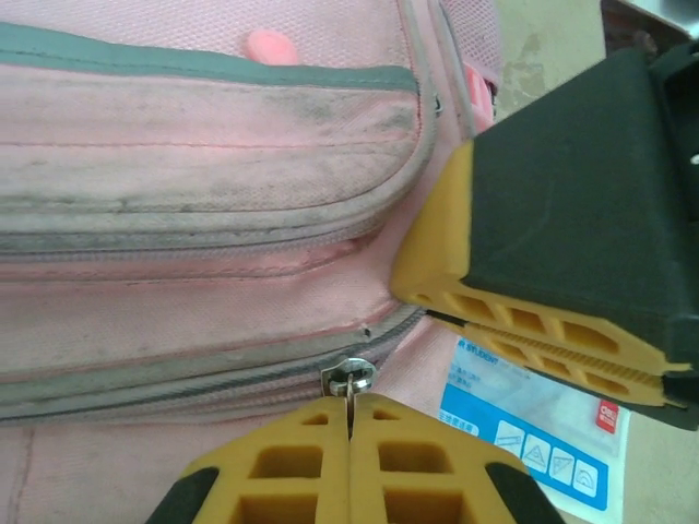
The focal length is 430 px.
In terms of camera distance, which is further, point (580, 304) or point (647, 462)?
point (647, 462)

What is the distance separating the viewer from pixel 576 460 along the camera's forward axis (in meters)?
0.247

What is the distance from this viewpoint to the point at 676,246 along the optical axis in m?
0.063

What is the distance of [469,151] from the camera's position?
0.314ft

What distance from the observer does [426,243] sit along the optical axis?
100 mm

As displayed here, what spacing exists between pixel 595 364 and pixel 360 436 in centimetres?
5.2

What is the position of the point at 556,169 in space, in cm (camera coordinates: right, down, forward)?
(4.0, -1.7, 8.0)

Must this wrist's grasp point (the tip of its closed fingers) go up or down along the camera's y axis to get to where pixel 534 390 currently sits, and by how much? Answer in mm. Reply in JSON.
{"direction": "down", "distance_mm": 43}

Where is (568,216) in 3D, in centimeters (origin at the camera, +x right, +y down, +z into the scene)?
(3.9, -0.7, 7.4)

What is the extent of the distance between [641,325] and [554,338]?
2.0 centimetres

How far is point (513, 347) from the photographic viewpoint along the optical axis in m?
0.110

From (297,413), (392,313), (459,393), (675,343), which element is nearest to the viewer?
(675,343)

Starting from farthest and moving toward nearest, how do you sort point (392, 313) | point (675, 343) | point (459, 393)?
point (459, 393) → point (392, 313) → point (675, 343)

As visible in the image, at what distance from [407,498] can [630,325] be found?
0.041m

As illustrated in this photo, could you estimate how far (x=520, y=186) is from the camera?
8.3cm

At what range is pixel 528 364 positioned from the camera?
4.32 inches

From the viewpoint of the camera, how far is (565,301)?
0.068 metres

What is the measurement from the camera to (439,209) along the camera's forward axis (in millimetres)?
97

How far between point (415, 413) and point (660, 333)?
4.2 cm

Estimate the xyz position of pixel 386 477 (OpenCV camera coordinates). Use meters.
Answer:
(0.006, 0.031, 0.061)

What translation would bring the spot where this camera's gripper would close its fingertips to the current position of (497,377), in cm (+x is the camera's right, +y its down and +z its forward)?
(8.6, 3.3, 14.9)

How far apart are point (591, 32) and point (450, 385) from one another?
1.159 ft

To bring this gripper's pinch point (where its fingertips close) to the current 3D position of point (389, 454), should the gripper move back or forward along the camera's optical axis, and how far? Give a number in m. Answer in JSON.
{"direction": "back", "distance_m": 0.022}

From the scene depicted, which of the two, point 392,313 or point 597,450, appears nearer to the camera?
point 392,313

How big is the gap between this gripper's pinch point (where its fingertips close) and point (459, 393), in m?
0.154

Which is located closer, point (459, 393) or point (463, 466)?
point (463, 466)
